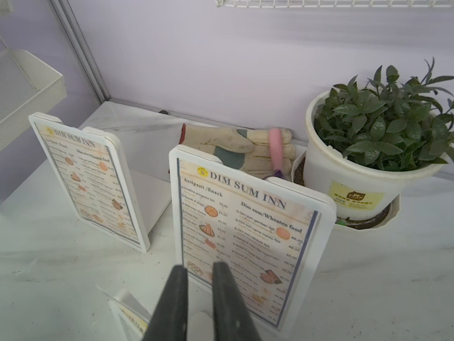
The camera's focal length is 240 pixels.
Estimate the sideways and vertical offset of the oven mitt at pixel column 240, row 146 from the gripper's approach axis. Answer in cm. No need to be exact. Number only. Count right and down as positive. 9, 15
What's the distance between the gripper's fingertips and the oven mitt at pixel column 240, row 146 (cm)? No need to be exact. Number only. 41
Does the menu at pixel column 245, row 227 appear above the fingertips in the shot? yes
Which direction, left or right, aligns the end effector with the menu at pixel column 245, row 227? right
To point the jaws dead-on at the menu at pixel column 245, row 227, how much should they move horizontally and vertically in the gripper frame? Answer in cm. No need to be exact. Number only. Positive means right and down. 5, 10
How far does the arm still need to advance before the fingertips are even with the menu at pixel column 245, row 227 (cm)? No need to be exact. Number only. 13
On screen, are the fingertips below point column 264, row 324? no
